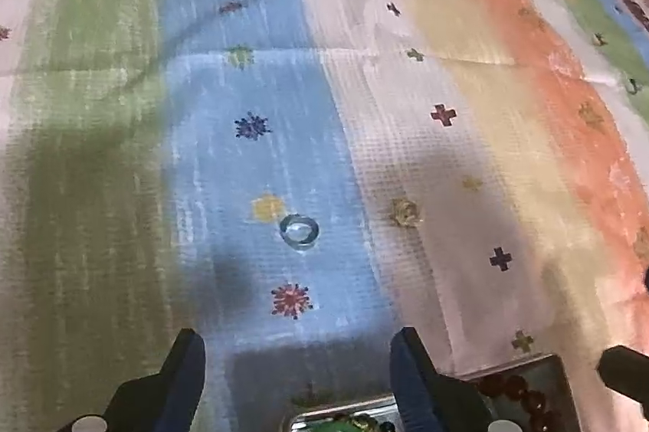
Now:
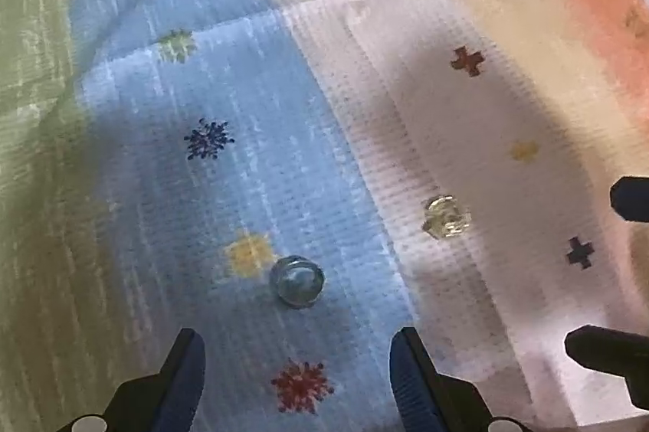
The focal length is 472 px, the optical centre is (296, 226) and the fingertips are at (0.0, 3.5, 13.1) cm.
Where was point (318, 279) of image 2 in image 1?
[313, 233]
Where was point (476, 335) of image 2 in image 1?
[418, 295]
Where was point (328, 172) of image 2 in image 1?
[332, 166]
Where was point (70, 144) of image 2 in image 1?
[148, 105]
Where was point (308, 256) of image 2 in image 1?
[309, 217]
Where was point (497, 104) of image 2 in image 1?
[459, 148]
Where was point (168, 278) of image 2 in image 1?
[209, 212]
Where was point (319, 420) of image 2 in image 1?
[299, 324]
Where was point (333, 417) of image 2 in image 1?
[309, 326]
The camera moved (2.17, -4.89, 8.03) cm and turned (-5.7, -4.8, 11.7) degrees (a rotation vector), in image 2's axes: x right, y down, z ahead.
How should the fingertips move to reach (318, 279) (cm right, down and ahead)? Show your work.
Match in image 1: (313, 233)
Lens distortion: small
Corrected for the turn = (313, 233) rotated by (5.7, 4.8, -11.7) degrees = (349, 178)
Disparity in y = 178 - 279 = -101 px
Pixels from centre = 178 - 226 = -48 px
Depth = (focal length × move down - pixels from centre × move ahead) / disparity = (472 × (-4.89) - (-48) × 8.03) / (-101) = (-2308.08 - (-385.44)) / (-101) = -1922.64 / (-101) = 19.0 cm
Right of the camera = (x - centre x) × depth / focal length = (318 - 296) × 19.0 / 472 = 0.9 cm
Down from the camera = (y - centre y) × depth / focal length = (279 - 226) × 19.0 / 472 = 2.1 cm
From the fingertips = (right, down, depth) - fingertips = (0.9, 2.1, 19.0) - (0.0, 3.5, 13.1) = (0.9, -1.4, 5.9) cm
Between the fingers? no
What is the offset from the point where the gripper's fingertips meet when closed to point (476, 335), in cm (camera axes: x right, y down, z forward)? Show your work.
Match in image 1: (418, 295)
Lens distortion: significant, but it mostly cancels in the depth
Corrected for the turn = (418, 295) rotated by (5.7, 4.8, -11.7) degrees = (467, 218)
Disparity in y = 218 - 335 = -117 px
Pixels from centre = 218 - 226 = -8 px
Depth = (focal length × move down - pixels from centre × move ahead) / disparity = (472 × (-4.89) - (-8) × 8.03) / (-117) = (-2308.08 - (-64.24)) / (-117) = -2243.84 / (-117) = 19.2 cm
Right of the camera ≈ 7.9 cm
Down from the camera ≈ 4.8 cm
From the fingertips = (right, down, depth) - fingertips = (7.9, 4.8, 19.2) - (0.0, 3.5, 13.1) = (7.9, 1.3, 6.1) cm
Between the fingers? no
